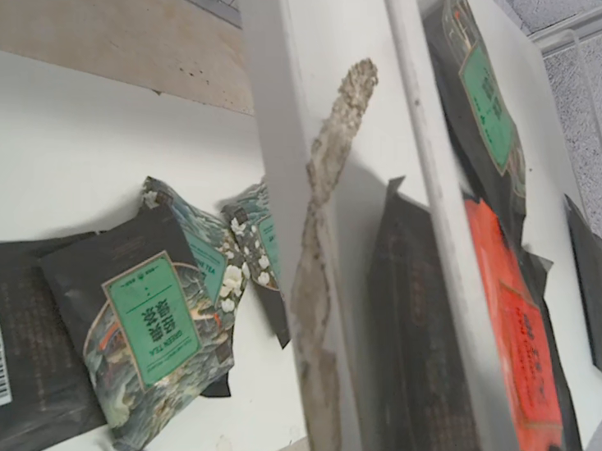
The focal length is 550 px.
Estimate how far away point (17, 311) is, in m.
0.215
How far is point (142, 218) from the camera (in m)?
0.266
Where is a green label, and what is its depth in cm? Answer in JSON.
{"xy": [145, 290], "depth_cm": 25.4}
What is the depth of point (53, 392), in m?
0.217
